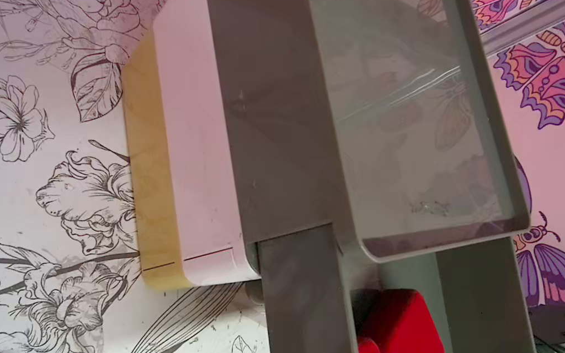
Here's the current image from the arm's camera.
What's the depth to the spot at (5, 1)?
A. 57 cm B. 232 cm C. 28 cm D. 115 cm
C

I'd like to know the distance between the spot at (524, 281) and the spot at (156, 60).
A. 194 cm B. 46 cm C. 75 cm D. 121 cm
C

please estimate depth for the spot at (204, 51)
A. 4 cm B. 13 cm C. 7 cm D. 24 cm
D

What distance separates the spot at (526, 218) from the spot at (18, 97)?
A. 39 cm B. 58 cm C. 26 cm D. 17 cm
A

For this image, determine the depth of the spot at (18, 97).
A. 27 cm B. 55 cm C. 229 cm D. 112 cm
A

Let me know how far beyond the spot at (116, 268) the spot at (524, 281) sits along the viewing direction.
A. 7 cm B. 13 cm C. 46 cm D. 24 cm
C

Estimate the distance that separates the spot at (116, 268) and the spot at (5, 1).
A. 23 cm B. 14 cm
A

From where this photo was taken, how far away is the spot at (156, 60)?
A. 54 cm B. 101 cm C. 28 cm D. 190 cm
C

